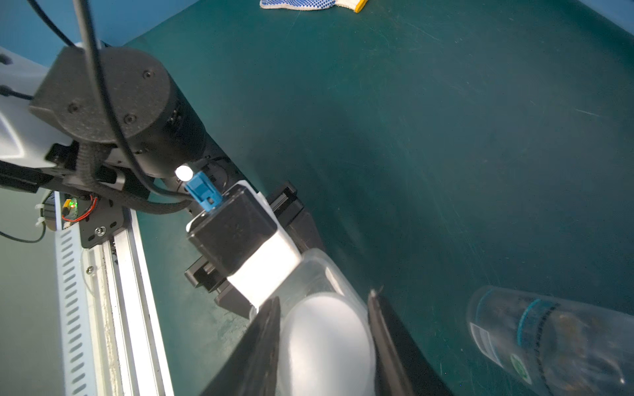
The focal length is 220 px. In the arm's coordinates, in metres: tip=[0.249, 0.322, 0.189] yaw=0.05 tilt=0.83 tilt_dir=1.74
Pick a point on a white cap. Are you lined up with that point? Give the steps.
White cap: pixel (326, 342)
Going straight down, the gripper lands at: (318, 312)
Offset right in the image ≈ 0.006 m
Offset up in the image ≈ -0.006 m
Image right, in the arm's axes = (cos(yaw), sin(yaw)) = (cos(0.05), sin(0.05)) = (0.999, 0.050)
Image up, in the arm's axes = (-sin(yaw), cos(yaw)) = (-0.050, 0.999)
Move = offset right × image right + offset up × image up = 0.006 × (0.999, 0.050) + (-0.006) × (-0.050, 0.999) = (0.006, -0.006) m
Target = tip + move = (0.249, 0.322) + (0.006, -0.006) = (0.255, 0.316) m
Length of the move = √(0.006² + (-0.006)²) = 0.008 m
Lined up (within 0.02 m)? 0.008 < 0.02, so yes
